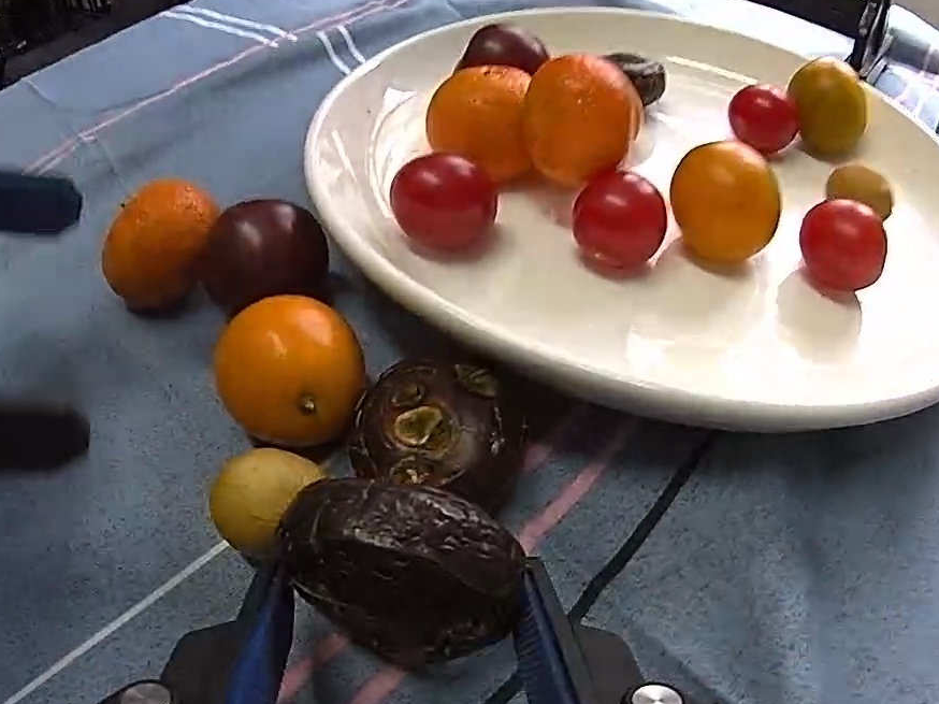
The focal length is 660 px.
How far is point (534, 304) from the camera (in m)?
0.187
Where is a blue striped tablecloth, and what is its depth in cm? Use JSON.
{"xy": [884, 591], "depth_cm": 12.3}
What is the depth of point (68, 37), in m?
1.687
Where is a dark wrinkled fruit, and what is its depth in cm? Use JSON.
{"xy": [406, 572], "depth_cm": 10.8}
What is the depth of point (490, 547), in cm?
11.1
